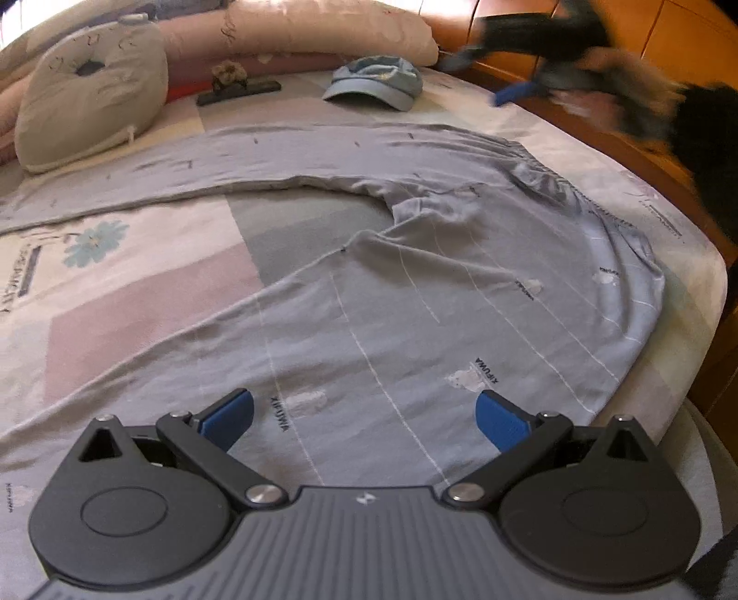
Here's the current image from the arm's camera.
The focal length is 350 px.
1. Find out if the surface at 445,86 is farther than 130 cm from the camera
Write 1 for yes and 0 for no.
0
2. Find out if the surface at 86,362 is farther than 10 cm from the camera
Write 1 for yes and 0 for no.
1
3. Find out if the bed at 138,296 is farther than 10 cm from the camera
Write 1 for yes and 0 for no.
1
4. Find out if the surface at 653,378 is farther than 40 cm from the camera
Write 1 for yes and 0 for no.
0
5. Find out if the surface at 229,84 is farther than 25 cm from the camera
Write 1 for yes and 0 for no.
1
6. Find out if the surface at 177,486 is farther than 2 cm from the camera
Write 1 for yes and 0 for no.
1
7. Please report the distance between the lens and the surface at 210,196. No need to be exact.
29 cm
